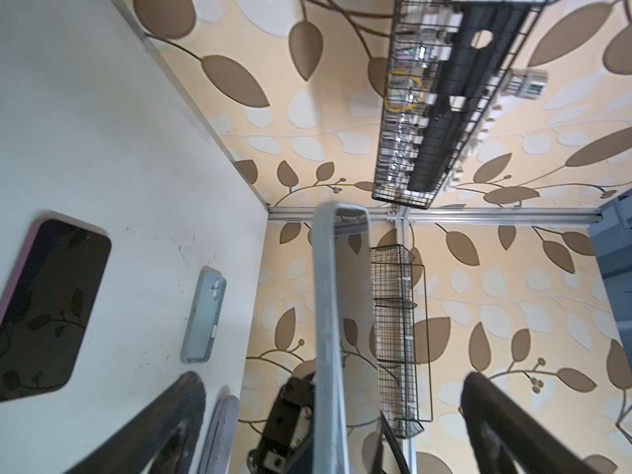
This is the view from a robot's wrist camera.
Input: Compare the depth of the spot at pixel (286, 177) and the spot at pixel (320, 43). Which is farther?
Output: the spot at pixel (286, 177)
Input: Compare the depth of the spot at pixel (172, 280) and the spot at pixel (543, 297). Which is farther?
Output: the spot at pixel (543, 297)
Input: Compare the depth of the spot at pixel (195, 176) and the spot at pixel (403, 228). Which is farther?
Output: the spot at pixel (403, 228)
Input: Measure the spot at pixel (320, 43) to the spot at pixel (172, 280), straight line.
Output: about 399 mm
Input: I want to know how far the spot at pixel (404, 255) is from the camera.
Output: about 723 mm
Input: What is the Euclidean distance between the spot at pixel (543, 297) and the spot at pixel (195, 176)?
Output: about 871 mm
